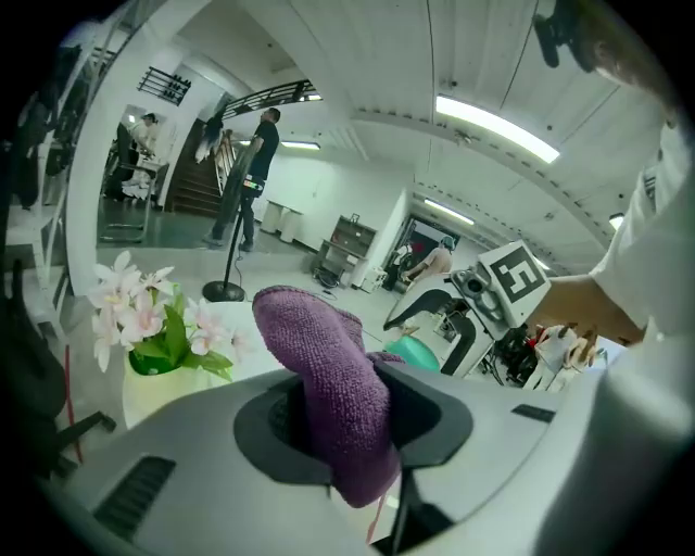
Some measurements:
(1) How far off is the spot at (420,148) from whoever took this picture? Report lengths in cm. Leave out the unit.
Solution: 222
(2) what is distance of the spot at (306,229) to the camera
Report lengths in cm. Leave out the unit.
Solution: 380
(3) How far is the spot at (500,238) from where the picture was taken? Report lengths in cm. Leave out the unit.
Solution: 345
